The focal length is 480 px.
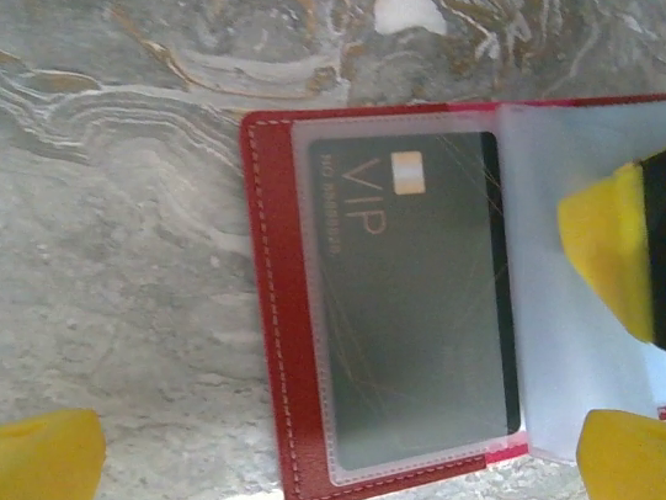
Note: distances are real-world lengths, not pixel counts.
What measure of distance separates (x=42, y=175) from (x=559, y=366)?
14.8cm

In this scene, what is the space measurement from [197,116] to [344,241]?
0.164 ft

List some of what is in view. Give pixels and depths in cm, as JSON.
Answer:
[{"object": "black credit card marked VIP", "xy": [413, 315], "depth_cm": 12.8}]

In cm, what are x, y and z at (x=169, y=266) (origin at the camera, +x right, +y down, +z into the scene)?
(-4.2, 0.4, 12.3)

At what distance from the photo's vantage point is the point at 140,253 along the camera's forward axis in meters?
0.122

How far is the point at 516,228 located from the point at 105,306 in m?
0.112

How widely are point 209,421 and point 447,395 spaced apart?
6.4cm

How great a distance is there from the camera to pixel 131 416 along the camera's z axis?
0.121 meters

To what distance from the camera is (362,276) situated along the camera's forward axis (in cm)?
12.5

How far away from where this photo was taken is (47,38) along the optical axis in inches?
4.61

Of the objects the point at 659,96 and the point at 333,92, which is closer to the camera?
the point at 333,92

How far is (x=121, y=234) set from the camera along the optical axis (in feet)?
0.396

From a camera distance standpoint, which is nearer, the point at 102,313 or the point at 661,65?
the point at 102,313

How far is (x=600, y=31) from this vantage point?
15.2 cm

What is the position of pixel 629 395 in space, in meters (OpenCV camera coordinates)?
(0.090, 0.044, 0.145)

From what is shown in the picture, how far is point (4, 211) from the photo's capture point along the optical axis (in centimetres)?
11.5

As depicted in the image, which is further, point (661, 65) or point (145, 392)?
point (661, 65)

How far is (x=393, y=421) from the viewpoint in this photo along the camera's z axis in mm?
128
